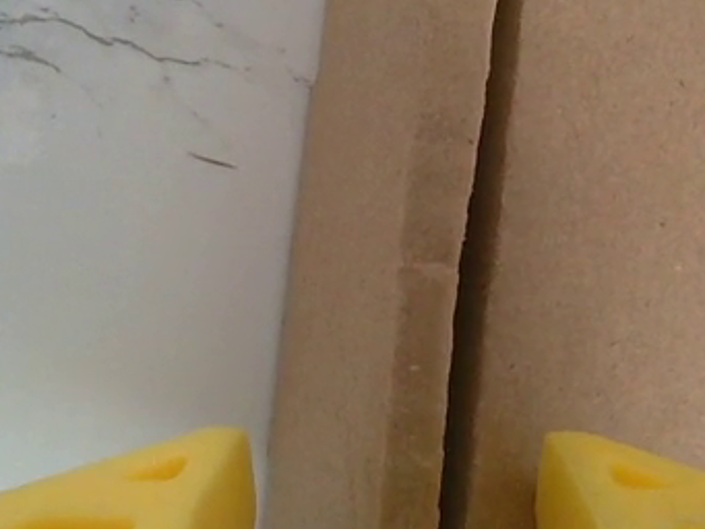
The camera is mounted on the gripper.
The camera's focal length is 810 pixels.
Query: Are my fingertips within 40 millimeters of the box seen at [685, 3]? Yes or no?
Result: No
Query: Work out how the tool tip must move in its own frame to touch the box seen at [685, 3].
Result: 37 millimeters to the right; 46 millimeters up; 38 millimeters forward
